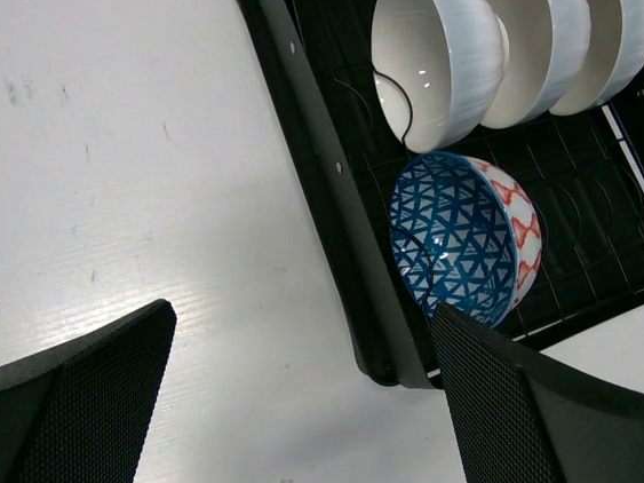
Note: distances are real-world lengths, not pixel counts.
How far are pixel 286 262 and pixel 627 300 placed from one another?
0.268 m

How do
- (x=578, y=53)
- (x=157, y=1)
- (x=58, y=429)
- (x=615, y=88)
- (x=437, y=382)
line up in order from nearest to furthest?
(x=58, y=429) < (x=437, y=382) < (x=578, y=53) < (x=615, y=88) < (x=157, y=1)

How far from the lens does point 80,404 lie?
9.1 centimetres

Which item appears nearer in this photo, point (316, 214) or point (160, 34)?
point (316, 214)

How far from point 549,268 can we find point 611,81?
15.1 centimetres

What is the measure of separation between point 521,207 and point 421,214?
0.095 meters

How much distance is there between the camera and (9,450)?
71 mm

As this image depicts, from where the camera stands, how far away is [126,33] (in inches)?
15.63

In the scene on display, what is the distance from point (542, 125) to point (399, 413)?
0.293m

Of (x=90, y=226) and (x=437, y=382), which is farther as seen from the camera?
(x=90, y=226)

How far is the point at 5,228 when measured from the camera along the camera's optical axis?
0.336m

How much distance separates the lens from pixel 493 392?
97mm

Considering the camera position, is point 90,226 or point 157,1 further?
point 157,1

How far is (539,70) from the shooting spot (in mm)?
297

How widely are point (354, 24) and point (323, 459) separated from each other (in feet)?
1.209

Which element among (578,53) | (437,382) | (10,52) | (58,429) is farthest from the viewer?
(10,52)

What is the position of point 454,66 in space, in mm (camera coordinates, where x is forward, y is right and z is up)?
(265, 78, 102)

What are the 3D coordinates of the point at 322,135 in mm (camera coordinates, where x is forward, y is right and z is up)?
(312, 0, 73)

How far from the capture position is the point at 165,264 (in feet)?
1.151

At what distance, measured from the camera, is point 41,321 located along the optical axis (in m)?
0.324

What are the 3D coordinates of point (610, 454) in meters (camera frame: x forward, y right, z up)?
(0.058, 0.038, -0.028)

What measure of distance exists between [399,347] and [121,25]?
1.190 ft

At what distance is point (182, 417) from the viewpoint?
1.062 ft
